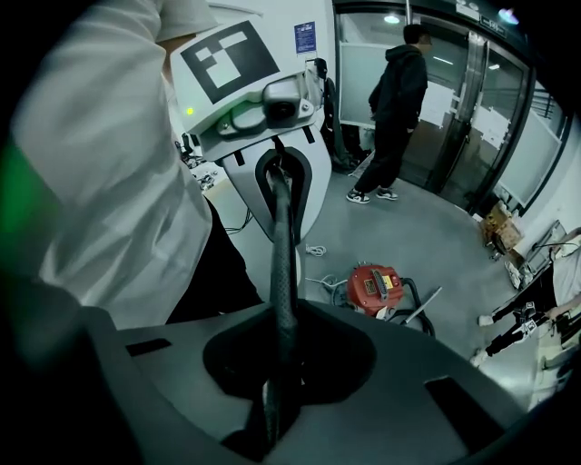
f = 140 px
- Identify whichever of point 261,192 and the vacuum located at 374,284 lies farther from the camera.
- the vacuum located at 374,284
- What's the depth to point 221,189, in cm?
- ~209.2 cm
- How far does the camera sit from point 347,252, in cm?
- ~112.1 cm
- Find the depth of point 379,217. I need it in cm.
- ~132.3 cm
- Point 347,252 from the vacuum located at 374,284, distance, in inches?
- ~24.3 in
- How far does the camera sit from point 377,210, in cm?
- ~139.5 cm
